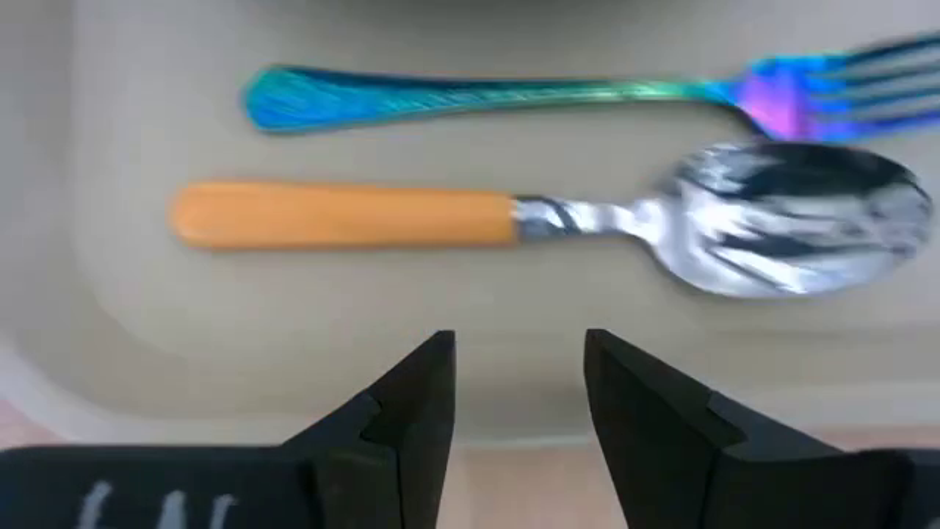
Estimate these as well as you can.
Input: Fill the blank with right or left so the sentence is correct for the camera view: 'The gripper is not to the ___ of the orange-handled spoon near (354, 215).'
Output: left
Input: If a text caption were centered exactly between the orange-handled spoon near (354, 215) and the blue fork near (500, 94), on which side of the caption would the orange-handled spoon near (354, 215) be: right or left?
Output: left
